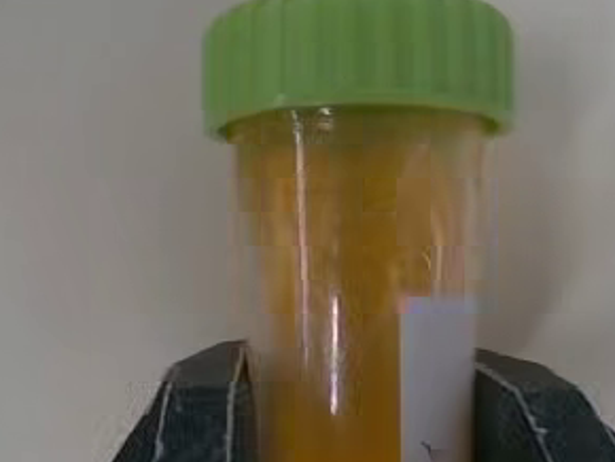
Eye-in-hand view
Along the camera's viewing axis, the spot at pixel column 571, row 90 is four inches out.
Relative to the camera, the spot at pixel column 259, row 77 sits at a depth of three inches.
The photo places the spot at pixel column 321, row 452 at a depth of three inches.
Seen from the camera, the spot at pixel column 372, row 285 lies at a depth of three inches.
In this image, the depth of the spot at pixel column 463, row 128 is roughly three inches.
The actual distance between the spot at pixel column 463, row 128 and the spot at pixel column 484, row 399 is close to one inch.
